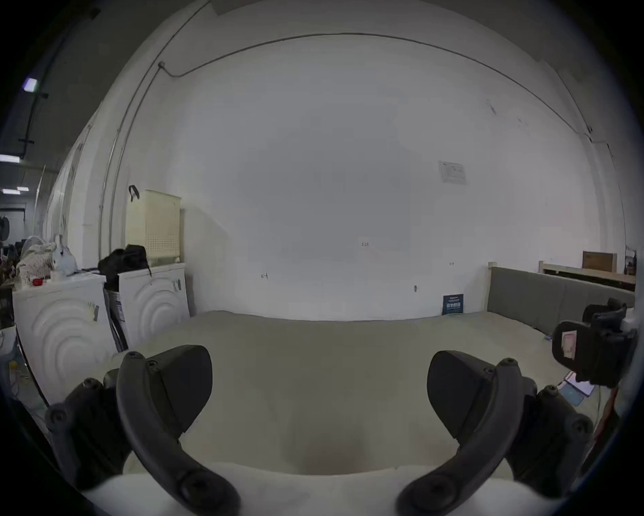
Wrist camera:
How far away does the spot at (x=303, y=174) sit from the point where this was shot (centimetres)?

115

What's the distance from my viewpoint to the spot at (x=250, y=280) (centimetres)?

121

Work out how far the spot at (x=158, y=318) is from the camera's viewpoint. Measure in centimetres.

84

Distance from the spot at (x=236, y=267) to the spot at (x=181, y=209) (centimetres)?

69

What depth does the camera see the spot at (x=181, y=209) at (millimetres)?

1234

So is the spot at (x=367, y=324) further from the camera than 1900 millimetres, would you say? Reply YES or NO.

NO

